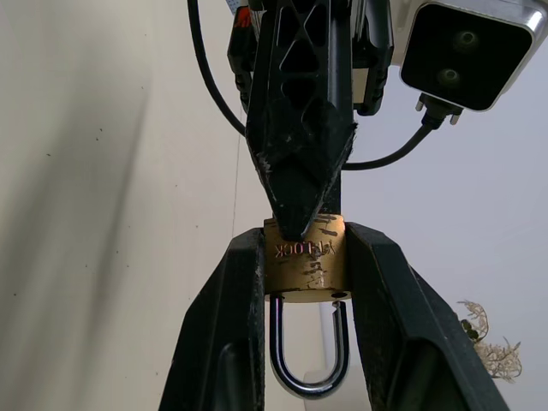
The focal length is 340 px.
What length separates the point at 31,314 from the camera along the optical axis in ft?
0.498

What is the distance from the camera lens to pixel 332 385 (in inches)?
3.70

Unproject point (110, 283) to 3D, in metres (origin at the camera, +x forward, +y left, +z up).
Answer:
(0.201, 0.095, -0.047)

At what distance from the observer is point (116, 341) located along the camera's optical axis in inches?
7.67

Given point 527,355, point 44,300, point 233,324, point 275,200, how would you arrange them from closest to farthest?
1. point 233,324
2. point 275,200
3. point 44,300
4. point 527,355

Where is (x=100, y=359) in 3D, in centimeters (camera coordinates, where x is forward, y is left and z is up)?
(18.1, 9.2, -8.4)

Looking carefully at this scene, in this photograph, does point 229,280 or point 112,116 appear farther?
point 112,116

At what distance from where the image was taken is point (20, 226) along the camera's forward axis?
0.514 ft

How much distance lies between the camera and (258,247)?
8.2cm

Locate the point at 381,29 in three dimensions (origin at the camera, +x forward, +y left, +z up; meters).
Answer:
(0.121, -0.040, 0.063)

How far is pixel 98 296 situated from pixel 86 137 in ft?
0.321

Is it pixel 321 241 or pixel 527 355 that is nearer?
pixel 321 241

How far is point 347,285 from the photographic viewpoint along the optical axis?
88mm

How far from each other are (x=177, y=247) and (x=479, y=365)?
0.797 ft

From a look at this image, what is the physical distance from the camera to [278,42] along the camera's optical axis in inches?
3.31

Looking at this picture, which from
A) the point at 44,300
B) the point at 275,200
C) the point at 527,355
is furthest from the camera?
the point at 527,355

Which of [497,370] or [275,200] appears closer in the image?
[275,200]

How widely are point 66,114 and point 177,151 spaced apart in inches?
4.54

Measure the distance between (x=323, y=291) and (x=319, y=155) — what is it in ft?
0.115

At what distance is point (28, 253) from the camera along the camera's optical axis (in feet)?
0.516

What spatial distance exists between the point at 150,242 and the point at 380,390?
0.207 metres

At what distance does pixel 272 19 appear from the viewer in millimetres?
88

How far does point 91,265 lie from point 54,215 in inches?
1.37
